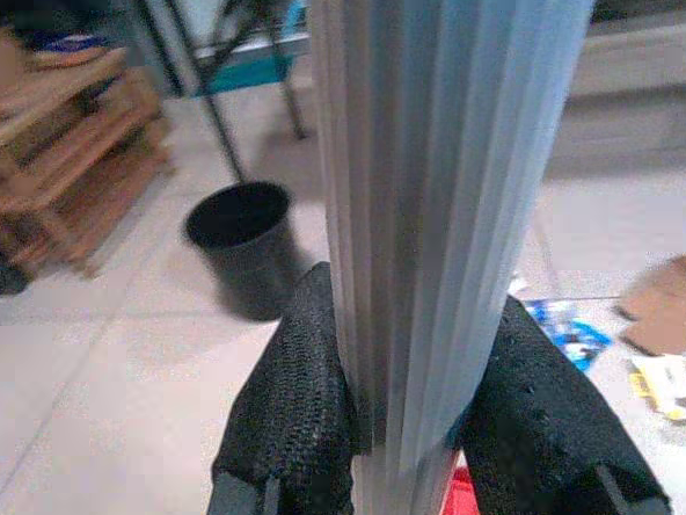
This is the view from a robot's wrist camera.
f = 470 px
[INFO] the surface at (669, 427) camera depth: 73.6 centimetres
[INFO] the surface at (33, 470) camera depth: 92.9 centimetres
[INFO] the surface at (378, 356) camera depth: 6.0 centimetres
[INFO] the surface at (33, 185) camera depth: 126.9 centimetres
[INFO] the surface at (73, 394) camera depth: 104.0 centimetres
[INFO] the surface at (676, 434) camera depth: 72.8 centimetres
